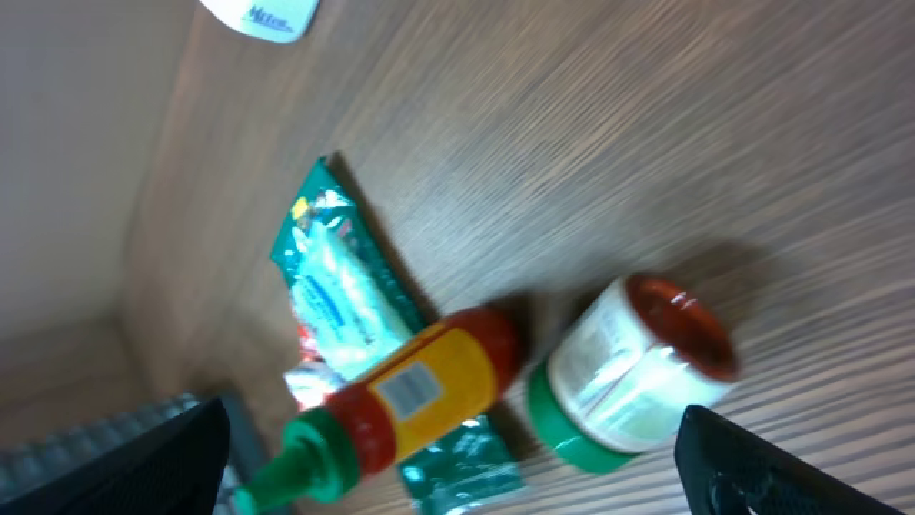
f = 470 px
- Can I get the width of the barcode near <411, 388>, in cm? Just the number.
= 2.7
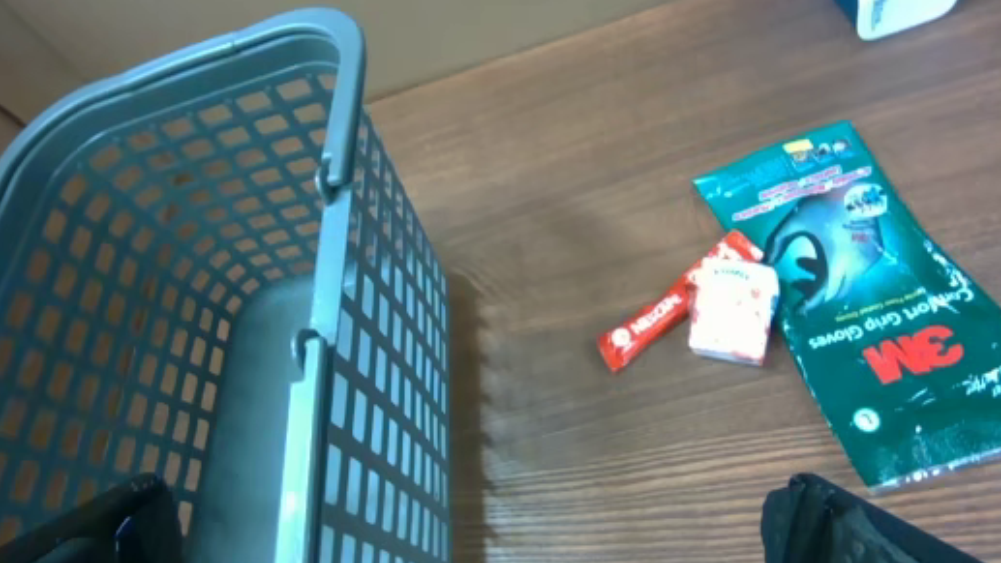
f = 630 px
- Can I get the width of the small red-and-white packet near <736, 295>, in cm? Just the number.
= 5.5
